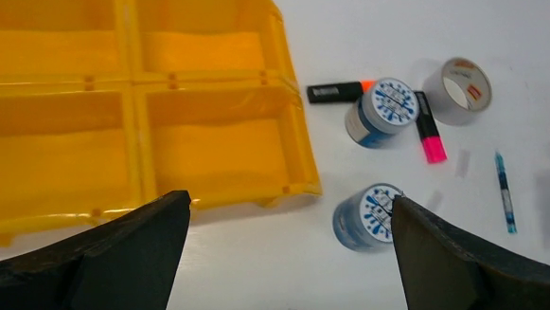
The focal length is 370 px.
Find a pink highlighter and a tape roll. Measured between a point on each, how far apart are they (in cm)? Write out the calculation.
Pink highlighter: pixel (426, 123), depth ≈ 50.2 cm
Tape roll: pixel (468, 82), depth ≈ 54.7 cm
Offset across the image ≈ 10.1 cm
Depth offset = 54.7 − 50.2 = 4.5 cm
Straight-line distance = √(offset across the image² + depth offset²) = √(10.1² + 4.5²) = 11.1 cm
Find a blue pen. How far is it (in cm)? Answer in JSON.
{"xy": [507, 206], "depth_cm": 51.1}
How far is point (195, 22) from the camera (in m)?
0.434
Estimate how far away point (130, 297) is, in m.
0.101
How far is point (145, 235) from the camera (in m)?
0.109
